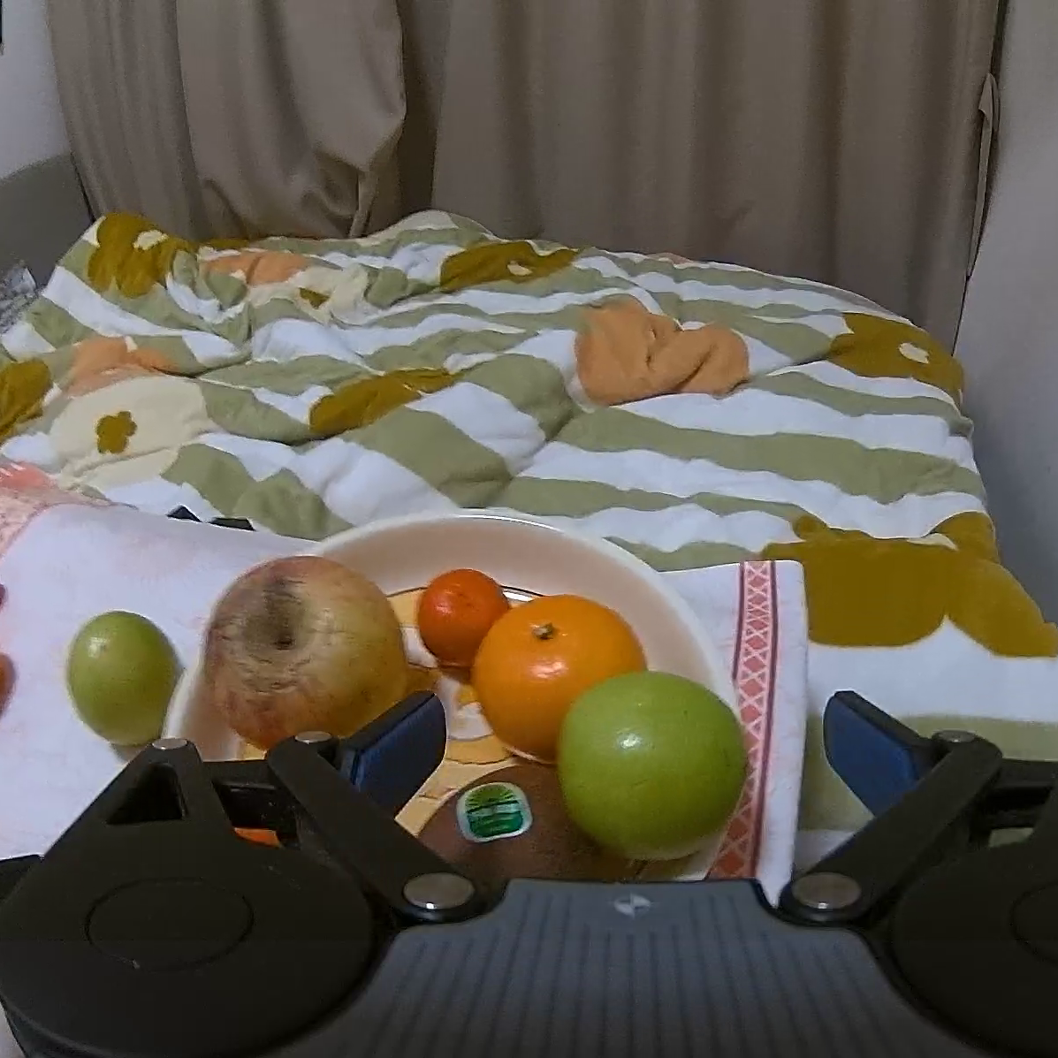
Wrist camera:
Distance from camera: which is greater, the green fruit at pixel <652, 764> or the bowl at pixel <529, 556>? The bowl.
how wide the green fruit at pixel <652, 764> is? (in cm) Approximately 5 centimetres.
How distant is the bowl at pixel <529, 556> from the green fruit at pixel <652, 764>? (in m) Approximately 0.13 metres.
